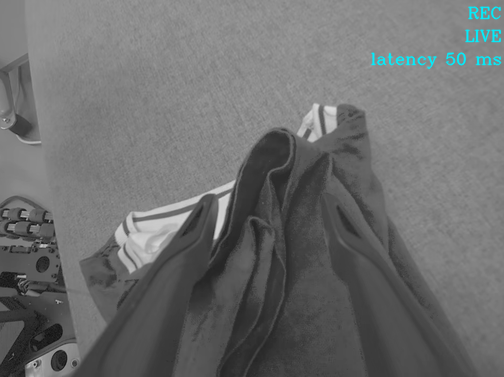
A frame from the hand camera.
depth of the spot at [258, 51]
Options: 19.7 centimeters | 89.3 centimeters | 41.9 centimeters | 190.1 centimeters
19.7 centimeters
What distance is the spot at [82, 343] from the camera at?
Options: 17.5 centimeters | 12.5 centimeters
17.5 centimeters
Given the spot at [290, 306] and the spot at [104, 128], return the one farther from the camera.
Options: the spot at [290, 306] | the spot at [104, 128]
the spot at [104, 128]
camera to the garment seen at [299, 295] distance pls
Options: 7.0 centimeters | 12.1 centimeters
12.1 centimeters
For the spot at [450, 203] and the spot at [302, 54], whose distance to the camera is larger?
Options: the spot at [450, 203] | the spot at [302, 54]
the spot at [302, 54]
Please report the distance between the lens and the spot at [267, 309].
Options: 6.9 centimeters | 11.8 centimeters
11.8 centimeters
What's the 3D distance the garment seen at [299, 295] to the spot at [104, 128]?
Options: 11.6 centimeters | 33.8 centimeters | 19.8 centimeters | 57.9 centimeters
19.8 centimeters
